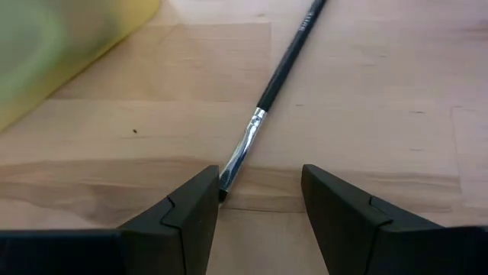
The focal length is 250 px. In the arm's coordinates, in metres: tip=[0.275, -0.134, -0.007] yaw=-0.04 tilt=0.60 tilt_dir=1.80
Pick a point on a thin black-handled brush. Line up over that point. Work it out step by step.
Thin black-handled brush: at (231, 169)
Where the gripper would land: (268, 179)
Error right in the picture ~ -0.017 m
Error up in the picture ~ 0.004 m
Picture right, in the arm's axes = (cos(yaw), sin(yaw)) = (cos(-0.04), sin(-0.04)) = (0.999, -0.040)
Picture up, in the arm's axes = (-sin(yaw), cos(yaw)) = (0.040, 0.999)
Move = error right * picture right + error up * picture up = -0.017 * (0.999, -0.040) + 0.004 * (0.040, 0.999) = (-0.017, 0.005) m
Goal = tip + move = (0.275, -0.134) + (-0.017, 0.005) = (0.258, -0.129) m
Length of the move = sqrt((-0.017)**2 + 0.005**2) = 0.018 m
Already lined up (within 0.02 m)? 0.018 < 0.02, so yes
